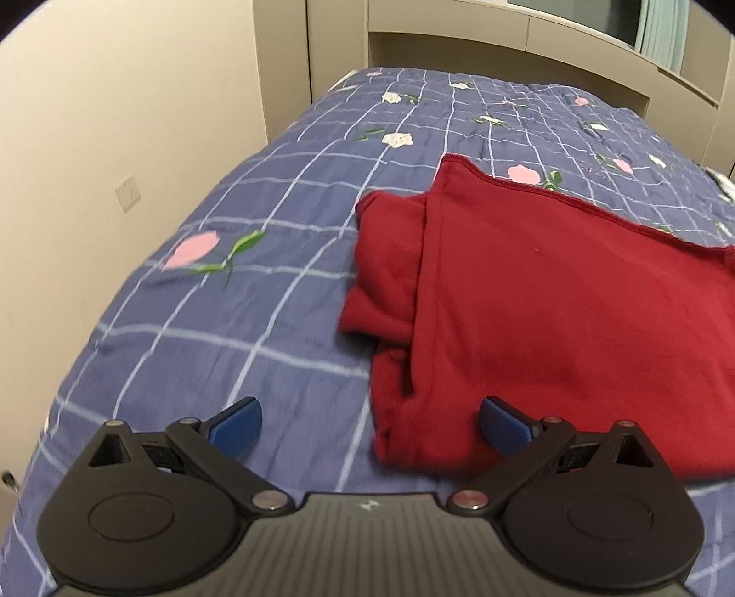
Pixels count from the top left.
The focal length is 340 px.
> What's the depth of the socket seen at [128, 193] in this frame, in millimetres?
834
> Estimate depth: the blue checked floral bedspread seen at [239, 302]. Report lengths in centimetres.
20.9
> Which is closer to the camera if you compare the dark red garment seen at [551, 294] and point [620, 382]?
point [620, 382]
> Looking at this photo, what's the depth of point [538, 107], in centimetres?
63.6
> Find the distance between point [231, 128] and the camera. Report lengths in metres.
1.264
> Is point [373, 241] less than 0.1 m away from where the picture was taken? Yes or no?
no
